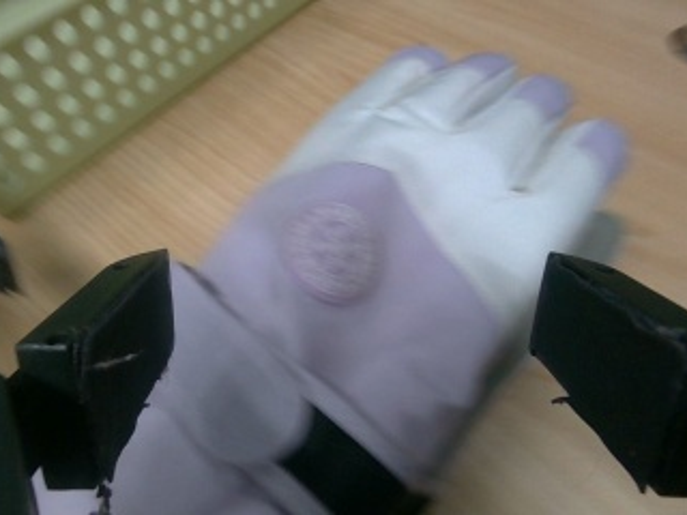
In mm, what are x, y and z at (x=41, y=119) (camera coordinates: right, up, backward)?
(-142, 65, -207)

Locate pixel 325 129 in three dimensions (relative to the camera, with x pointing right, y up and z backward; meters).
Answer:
(-0.007, 0.047, -0.173)

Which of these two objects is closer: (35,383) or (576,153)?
(35,383)

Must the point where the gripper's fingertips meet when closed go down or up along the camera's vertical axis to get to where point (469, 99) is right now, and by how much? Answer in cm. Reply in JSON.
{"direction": "up", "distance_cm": 6.4}

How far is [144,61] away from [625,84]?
0.275 m

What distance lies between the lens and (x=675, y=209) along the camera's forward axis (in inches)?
9.28

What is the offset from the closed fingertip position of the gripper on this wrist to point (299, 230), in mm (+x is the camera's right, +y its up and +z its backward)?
(-13, 15, -29)

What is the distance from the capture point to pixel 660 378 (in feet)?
0.225

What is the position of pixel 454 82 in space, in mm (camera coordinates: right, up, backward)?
(41, 65, -177)

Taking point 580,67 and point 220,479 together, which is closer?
point 220,479

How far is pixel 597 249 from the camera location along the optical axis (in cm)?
22.1

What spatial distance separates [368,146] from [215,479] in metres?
0.118

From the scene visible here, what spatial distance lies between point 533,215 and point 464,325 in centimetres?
4.1

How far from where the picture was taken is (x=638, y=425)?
0.073 meters

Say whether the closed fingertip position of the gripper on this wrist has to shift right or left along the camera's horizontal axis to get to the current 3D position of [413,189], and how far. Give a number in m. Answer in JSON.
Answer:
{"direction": "right", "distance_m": 0.022}

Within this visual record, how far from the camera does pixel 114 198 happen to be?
0.233 meters

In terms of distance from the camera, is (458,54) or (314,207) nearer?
(314,207)

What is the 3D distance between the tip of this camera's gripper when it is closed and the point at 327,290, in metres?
0.028

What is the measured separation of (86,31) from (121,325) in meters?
0.194

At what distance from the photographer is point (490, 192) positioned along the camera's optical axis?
152mm

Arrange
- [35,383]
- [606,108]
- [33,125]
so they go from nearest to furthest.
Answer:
[35,383] → [33,125] → [606,108]

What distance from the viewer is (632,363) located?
0.073 metres

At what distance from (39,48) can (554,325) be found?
222mm

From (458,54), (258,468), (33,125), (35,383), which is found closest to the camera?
(35,383)

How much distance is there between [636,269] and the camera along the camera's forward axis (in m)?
0.217

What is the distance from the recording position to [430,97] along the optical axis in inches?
6.73

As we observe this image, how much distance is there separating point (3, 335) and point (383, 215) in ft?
0.566
